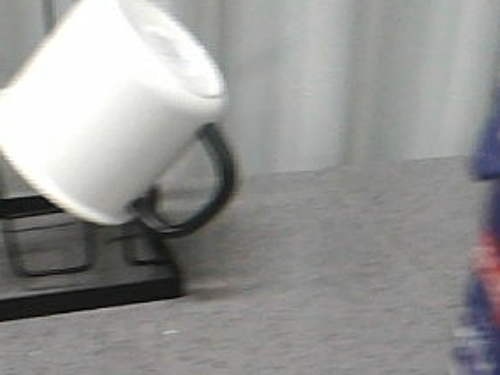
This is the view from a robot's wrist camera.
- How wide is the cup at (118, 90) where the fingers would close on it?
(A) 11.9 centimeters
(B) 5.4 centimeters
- A
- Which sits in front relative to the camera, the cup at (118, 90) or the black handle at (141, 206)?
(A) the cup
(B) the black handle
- A
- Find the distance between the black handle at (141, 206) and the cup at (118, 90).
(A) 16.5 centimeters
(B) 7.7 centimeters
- B
